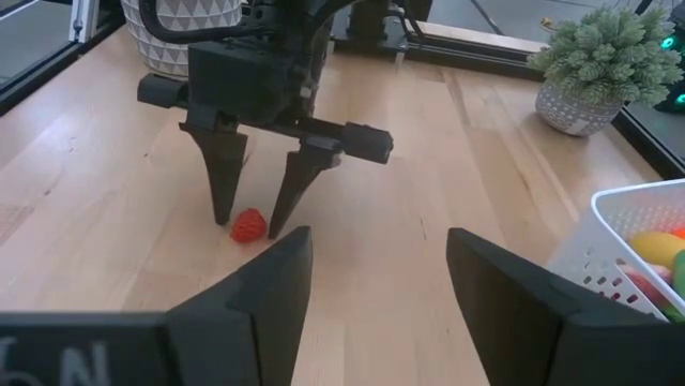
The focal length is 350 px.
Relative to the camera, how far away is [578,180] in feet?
1.280

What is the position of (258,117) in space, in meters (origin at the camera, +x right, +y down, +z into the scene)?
(-0.046, -0.040, 0.193)

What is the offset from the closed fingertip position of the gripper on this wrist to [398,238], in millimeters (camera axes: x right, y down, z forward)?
(38, 22, 184)

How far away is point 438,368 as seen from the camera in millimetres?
224

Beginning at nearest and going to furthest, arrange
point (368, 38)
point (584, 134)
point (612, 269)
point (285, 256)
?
point (285, 256) → point (612, 269) → point (584, 134) → point (368, 38)

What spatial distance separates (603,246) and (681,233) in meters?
0.145

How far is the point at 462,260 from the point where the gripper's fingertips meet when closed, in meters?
0.027

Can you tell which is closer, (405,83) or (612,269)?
(612,269)

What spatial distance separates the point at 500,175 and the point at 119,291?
0.361 metres

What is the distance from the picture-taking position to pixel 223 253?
0.258 meters

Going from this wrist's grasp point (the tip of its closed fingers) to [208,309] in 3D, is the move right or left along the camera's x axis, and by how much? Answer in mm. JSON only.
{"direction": "left", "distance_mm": 33}

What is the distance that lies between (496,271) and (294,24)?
0.194 meters

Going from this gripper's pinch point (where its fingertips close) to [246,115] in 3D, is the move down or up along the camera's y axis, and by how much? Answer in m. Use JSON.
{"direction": "up", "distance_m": 0.060}

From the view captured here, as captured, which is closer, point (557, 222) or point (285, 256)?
point (285, 256)

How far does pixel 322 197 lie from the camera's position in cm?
31.2

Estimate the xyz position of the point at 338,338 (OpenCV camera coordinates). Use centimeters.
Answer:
(-0.2, 9.7, 22.8)

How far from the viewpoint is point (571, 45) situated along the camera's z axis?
1.331 feet

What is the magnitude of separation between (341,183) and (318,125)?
0.300 feet

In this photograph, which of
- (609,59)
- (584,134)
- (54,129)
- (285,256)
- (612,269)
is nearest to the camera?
(285,256)

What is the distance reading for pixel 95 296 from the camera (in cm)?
22.2

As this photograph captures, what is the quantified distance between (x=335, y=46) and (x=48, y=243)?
1.408ft

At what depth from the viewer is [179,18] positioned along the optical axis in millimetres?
366

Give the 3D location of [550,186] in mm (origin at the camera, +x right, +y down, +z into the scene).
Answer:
(228, -4, 376)

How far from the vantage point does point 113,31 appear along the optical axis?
46.8cm

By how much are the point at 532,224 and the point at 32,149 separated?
1.498 feet

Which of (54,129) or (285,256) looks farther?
(54,129)

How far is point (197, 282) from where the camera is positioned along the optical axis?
23.9 cm
